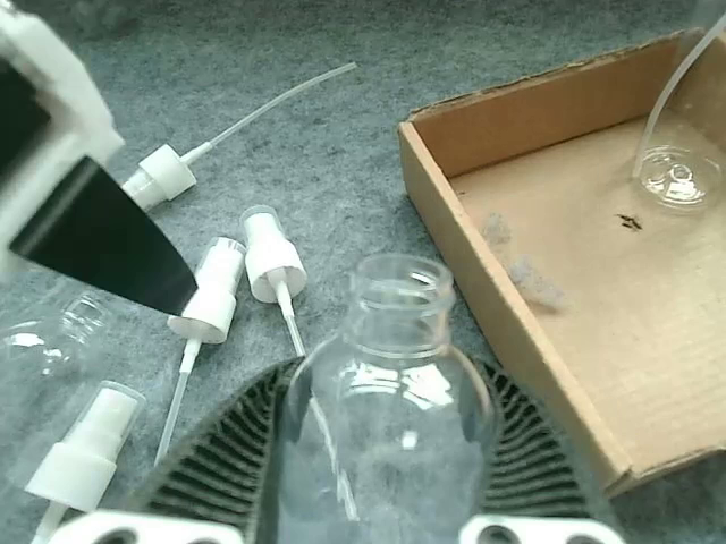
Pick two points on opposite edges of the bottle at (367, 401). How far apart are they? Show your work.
Actual size ≈ 4.1 cm
Opposite edges: (287, 393), (494, 414)
Size in the image = sqrt((494 - 287)^2 + (414 - 393)^2) = 208 px
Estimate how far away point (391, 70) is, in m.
0.30
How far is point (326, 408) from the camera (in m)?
0.10
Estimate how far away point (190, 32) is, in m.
0.35
